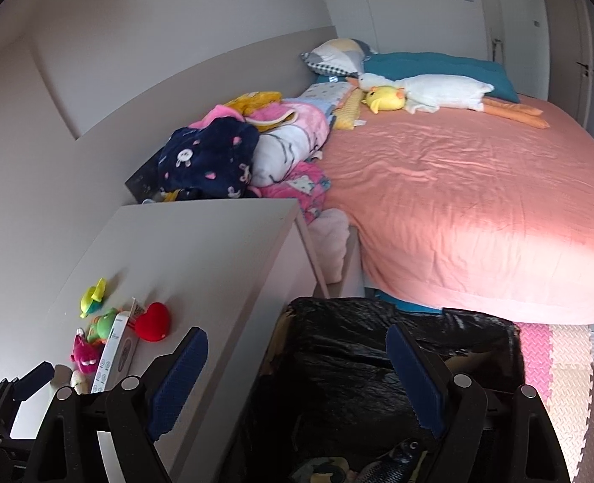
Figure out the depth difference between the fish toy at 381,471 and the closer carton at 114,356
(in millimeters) 46
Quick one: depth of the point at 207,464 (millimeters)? 186
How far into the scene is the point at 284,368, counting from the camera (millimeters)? 330
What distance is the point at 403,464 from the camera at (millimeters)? 253
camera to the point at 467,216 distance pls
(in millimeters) 601
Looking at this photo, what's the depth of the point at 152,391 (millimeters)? 64
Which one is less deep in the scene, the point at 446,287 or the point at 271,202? point at 271,202
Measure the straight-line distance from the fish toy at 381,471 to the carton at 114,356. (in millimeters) 400
